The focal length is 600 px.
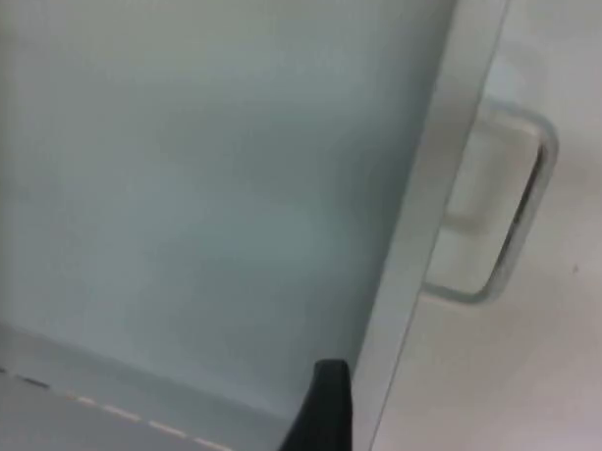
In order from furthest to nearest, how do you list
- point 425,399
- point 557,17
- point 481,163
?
1. point 425,399
2. point 481,163
3. point 557,17

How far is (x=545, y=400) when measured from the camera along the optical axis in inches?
9.43

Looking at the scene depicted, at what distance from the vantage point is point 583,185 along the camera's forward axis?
213 millimetres

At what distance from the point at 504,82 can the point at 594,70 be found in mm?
28

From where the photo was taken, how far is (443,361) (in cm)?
25.1

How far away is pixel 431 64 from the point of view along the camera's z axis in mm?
203

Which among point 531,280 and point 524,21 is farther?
point 531,280

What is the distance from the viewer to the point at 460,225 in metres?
0.233

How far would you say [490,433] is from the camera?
0.825ft

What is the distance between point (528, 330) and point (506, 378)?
2.3 cm

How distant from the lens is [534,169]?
21.8 cm

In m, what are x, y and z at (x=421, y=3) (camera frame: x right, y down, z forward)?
(0.042, -0.077, 0.211)

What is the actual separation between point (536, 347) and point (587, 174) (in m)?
0.070

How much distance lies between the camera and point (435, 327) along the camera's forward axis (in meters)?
0.249

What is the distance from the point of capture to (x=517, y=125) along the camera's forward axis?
8.46 inches

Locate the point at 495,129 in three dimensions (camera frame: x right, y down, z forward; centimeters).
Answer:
(7.0, -3.4, 21.8)

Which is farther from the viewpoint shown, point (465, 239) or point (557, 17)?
point (465, 239)

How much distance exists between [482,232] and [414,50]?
2.94 inches

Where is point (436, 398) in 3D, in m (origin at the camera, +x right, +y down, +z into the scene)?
(0.058, 0.074, 0.257)

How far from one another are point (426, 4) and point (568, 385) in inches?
6.05

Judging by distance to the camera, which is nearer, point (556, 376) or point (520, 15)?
point (520, 15)

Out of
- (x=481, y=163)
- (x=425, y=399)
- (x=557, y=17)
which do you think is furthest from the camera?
(x=425, y=399)
